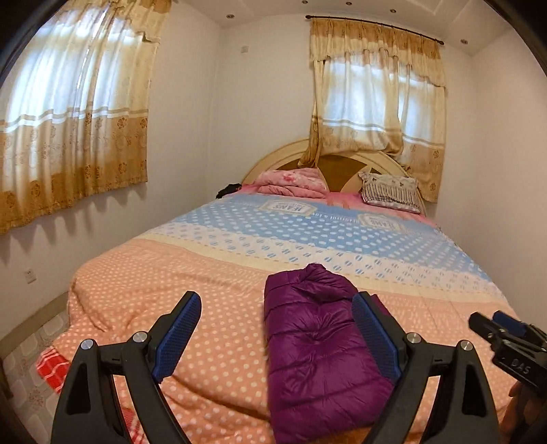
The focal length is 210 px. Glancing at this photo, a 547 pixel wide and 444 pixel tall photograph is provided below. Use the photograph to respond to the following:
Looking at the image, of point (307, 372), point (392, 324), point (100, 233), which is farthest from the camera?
point (100, 233)

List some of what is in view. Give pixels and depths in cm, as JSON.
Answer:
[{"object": "purple puffer jacket", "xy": [318, 352], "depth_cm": 27.5}, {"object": "bed", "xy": [212, 273], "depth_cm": 56.4}]

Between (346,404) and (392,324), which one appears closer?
(392,324)

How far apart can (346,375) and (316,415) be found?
0.230 feet

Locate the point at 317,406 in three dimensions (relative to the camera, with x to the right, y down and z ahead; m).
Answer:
(0.053, 0.217, 0.200)

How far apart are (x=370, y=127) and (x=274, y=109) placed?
0.974 meters

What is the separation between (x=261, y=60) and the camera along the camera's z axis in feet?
5.632

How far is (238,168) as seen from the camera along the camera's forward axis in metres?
2.221

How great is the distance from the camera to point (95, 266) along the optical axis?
0.493 metres

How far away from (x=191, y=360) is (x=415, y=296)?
1.963 ft

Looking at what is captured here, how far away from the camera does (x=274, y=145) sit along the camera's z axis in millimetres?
2019

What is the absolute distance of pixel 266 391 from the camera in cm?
26.7

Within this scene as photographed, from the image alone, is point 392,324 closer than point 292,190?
Yes

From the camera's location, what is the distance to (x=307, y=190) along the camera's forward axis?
1.593 meters

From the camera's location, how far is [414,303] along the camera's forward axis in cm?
47.7

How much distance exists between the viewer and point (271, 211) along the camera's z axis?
46.44 inches

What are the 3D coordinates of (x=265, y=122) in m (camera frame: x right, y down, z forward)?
(-0.102, -1.171, 1.968)

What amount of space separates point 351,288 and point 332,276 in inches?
1.87
